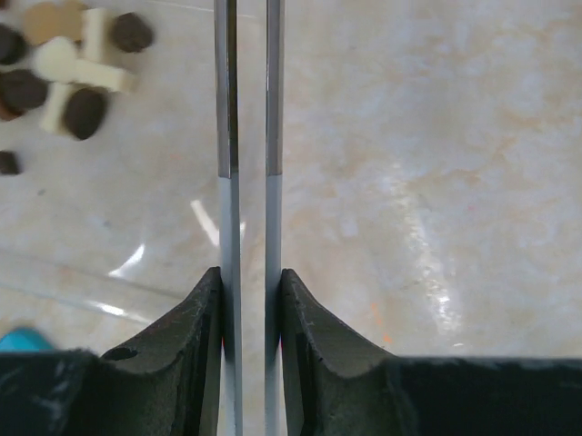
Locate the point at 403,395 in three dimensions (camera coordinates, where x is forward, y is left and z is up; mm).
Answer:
(33, -9, -15)

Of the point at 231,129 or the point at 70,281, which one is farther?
the point at 70,281

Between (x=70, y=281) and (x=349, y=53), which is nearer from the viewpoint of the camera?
(x=349, y=53)

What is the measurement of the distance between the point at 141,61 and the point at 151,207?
4.15 inches

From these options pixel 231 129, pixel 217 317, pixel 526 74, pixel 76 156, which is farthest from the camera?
pixel 76 156

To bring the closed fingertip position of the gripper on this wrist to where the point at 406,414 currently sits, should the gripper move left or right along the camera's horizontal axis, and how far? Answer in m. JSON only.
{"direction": "right", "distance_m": 0.023}

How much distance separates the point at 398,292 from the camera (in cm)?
27.7

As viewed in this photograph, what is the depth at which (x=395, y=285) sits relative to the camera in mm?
276

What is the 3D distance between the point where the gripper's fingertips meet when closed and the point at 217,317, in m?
0.040

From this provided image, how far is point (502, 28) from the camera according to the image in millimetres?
256

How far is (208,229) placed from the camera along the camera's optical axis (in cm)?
28.3

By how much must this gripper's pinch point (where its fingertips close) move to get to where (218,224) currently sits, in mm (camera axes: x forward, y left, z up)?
(134, 39, 16)

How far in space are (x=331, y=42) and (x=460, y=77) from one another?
0.285 ft

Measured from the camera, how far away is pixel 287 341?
4.27 inches

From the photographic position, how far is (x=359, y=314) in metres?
0.280

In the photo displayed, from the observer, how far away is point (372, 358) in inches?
2.77

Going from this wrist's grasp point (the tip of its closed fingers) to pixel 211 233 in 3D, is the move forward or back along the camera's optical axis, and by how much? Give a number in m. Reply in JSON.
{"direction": "forward", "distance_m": 0.135}

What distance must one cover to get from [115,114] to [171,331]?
245 millimetres

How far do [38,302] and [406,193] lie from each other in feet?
0.964

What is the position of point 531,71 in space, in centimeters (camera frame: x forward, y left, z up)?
(25.7, -15.2, 9.3)

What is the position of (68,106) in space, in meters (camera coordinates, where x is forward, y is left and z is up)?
(0.261, 0.154, 0.077)

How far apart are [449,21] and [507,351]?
22.3cm

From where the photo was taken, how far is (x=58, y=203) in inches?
11.46

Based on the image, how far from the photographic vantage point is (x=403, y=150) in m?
0.268

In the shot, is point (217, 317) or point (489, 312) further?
point (489, 312)

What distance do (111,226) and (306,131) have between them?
16.2cm

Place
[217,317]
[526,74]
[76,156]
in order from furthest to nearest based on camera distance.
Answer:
[76,156] → [526,74] → [217,317]
